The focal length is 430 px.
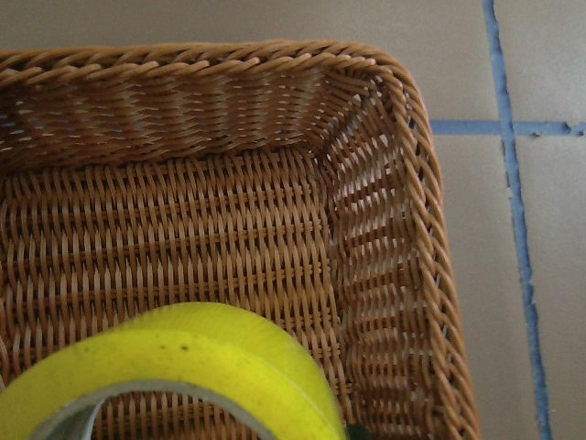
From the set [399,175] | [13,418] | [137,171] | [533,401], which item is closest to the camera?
[13,418]

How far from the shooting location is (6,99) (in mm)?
182

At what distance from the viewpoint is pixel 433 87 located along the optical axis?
280 millimetres

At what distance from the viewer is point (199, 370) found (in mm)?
112

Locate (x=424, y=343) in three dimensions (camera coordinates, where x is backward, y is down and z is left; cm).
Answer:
(-19.3, 5.5, -5.9)

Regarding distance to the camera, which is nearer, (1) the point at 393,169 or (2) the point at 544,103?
(1) the point at 393,169

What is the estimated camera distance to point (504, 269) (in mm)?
270

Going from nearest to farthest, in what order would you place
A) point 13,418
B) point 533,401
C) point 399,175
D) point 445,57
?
point 13,418, point 399,175, point 533,401, point 445,57

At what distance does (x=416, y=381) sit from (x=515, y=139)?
180 mm

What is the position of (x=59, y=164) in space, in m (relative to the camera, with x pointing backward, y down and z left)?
(-0.223, -0.030, 0.123)

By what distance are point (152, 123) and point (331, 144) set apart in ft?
0.312

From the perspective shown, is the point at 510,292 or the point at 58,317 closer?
the point at 58,317

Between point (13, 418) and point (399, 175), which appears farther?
point (399, 175)

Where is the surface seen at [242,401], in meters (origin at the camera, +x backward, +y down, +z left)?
(-0.111, 0.047, 0.013)

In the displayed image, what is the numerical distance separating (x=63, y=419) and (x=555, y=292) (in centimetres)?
27.9

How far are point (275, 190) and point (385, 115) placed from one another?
7.5 centimetres

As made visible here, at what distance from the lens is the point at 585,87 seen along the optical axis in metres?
0.300

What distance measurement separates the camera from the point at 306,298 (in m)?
0.238

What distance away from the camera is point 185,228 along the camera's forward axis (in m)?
0.234

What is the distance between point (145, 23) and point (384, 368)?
238 millimetres

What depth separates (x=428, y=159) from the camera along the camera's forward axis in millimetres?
196

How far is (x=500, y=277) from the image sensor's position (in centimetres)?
26.8

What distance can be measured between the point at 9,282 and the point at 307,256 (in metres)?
0.155
